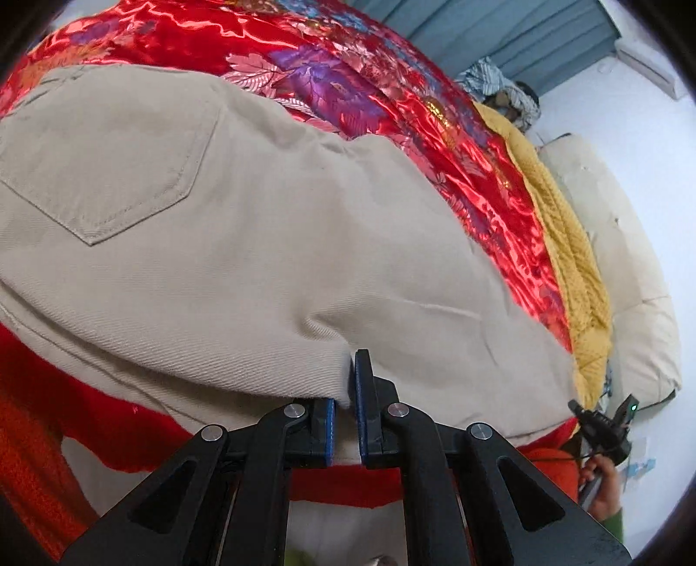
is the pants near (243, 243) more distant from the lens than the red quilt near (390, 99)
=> No
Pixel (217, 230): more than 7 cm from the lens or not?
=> Yes
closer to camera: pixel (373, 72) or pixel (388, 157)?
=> Pixel (388, 157) is nearer the lens.
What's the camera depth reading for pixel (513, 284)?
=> 38.8 cm, roughly.
